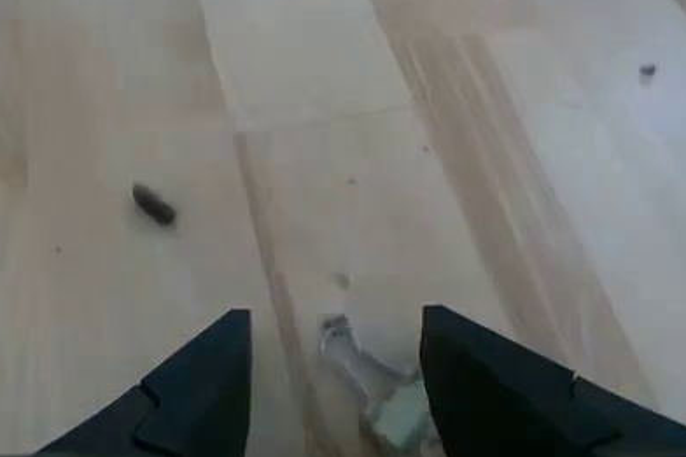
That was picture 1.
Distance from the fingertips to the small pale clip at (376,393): 15 millimetres.
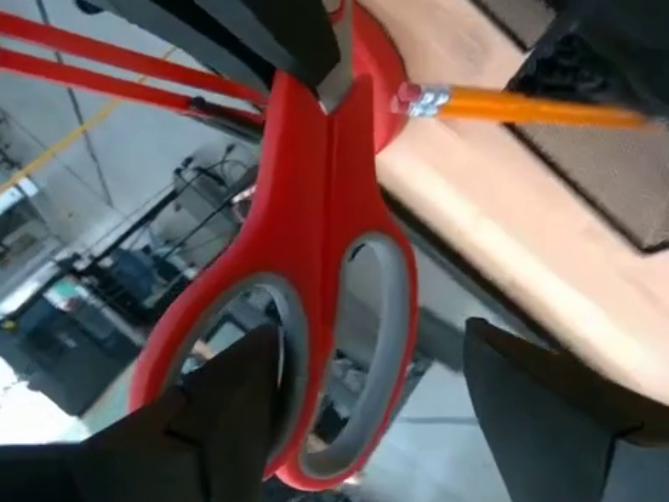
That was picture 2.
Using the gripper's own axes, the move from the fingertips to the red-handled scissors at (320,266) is 11 millimetres left, 18 millimetres up and 1 millimetre back.
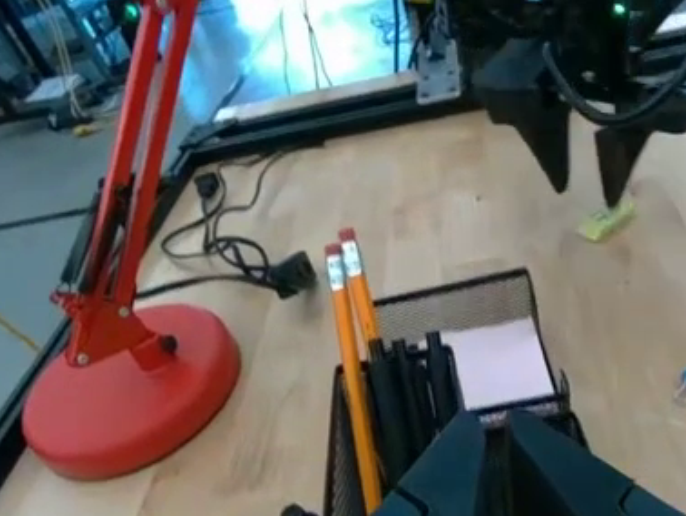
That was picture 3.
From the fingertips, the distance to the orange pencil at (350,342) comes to 139 millimetres.
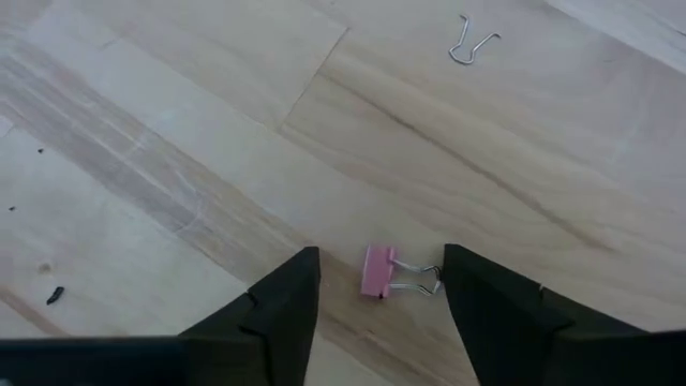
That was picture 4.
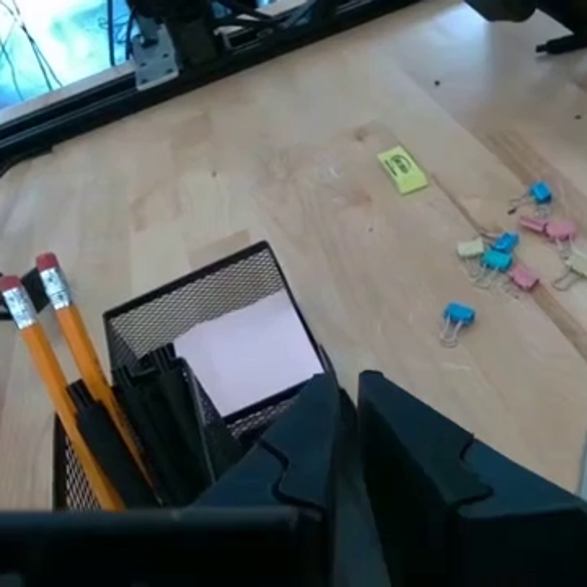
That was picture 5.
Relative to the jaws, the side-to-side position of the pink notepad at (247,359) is 36 millimetres left.
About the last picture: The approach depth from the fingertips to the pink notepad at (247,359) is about 178 millimetres.
